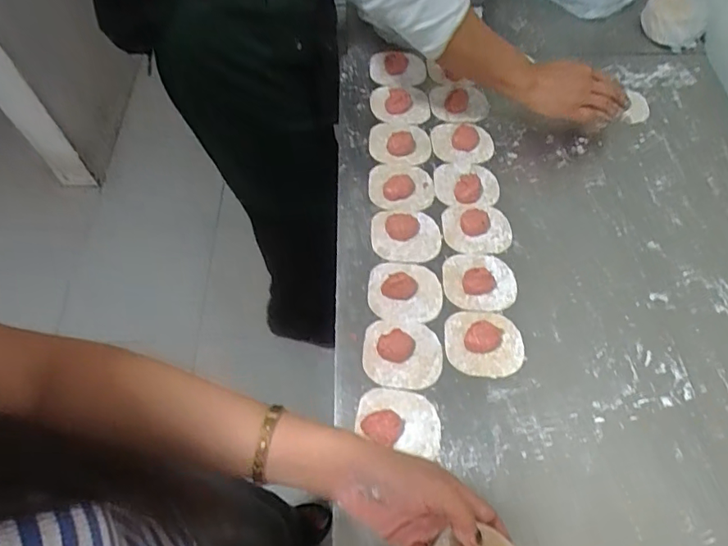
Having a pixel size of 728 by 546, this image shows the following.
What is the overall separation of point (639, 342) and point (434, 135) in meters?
0.387

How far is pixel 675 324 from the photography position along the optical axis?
564mm

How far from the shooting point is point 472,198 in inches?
25.94

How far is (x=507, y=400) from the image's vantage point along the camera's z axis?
20.69 inches

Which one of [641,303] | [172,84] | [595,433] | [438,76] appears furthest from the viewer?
[172,84]

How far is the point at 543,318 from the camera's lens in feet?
1.889

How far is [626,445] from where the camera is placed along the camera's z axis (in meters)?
0.492

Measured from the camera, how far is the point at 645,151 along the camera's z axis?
2.310ft

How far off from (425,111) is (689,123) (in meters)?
0.392

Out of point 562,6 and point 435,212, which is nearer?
point 435,212

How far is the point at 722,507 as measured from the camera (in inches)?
18.23

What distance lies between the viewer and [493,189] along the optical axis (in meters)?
0.664

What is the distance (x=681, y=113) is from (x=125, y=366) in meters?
0.804

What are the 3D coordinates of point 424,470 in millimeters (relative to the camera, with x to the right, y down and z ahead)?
(43, 140, 353)

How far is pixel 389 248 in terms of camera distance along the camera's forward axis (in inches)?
24.83

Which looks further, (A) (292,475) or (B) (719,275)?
(B) (719,275)

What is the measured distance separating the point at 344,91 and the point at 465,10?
24.9cm

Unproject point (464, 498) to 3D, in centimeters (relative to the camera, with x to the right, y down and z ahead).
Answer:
(7.3, 16.3, 35.8)

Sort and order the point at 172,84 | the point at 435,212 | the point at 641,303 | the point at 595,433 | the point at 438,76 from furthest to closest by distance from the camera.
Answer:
the point at 172,84, the point at 438,76, the point at 435,212, the point at 641,303, the point at 595,433

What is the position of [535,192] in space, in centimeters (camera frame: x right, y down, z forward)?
(23.0, -10.7, 66.6)

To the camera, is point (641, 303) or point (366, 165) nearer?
point (641, 303)

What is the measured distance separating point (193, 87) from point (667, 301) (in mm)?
803

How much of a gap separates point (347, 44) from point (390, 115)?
0.193m
